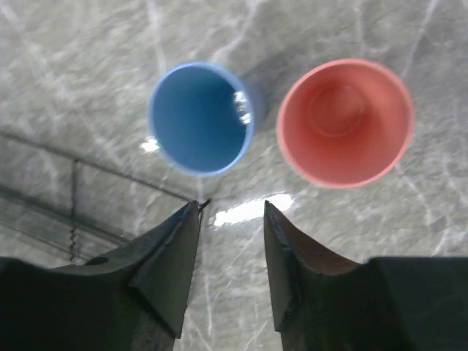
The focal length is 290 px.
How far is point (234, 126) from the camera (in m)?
0.338
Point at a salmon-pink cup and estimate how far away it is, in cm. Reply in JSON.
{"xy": [345, 124], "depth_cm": 30.9}
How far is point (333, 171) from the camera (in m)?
0.222
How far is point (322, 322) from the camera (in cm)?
5.1
